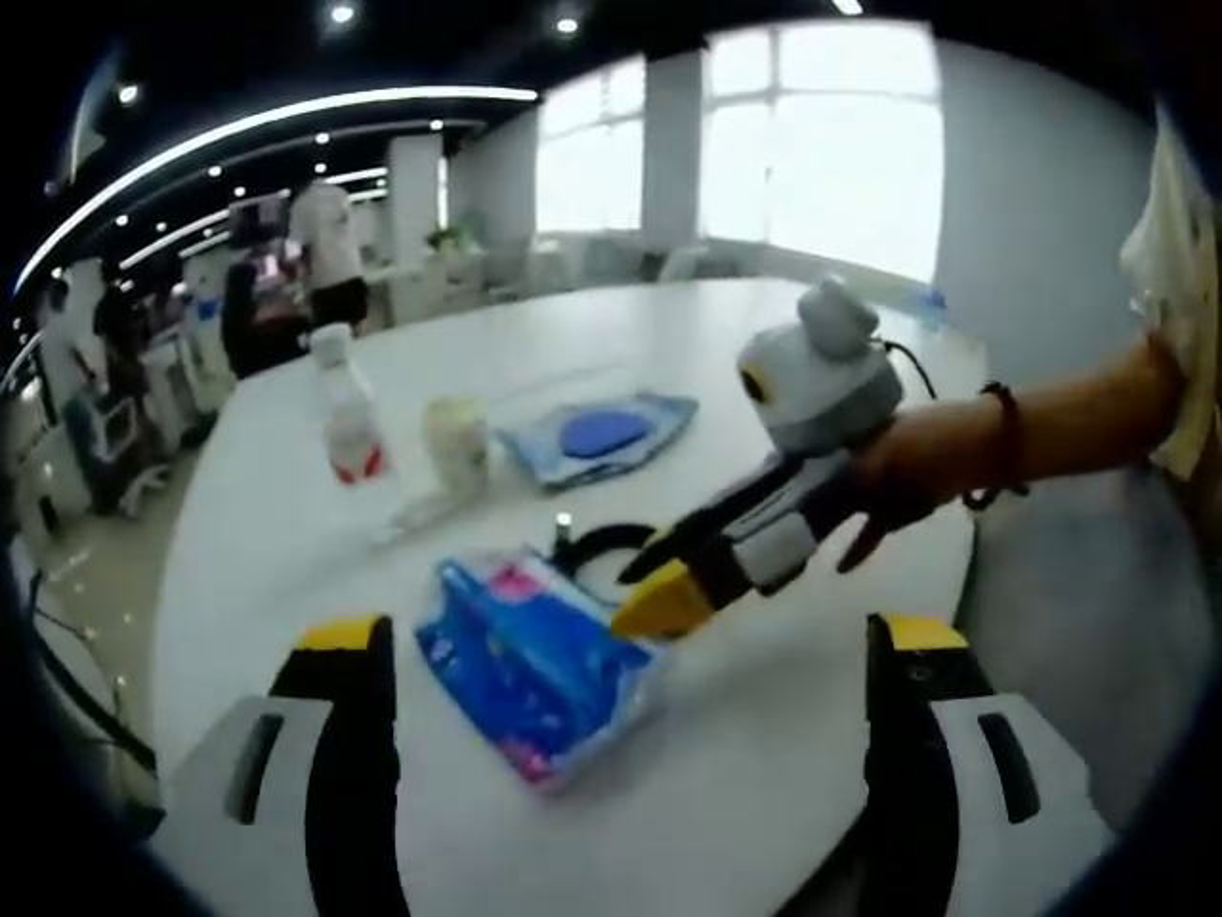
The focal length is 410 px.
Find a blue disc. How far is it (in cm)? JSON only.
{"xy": [592, 434], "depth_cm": 42.8}
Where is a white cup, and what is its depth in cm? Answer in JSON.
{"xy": [455, 421], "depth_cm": 32.1}
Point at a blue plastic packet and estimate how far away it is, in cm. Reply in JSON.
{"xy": [520, 644], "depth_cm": 17.7}
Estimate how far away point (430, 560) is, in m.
0.280
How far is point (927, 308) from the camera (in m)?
1.217
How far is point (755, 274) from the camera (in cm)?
250.2
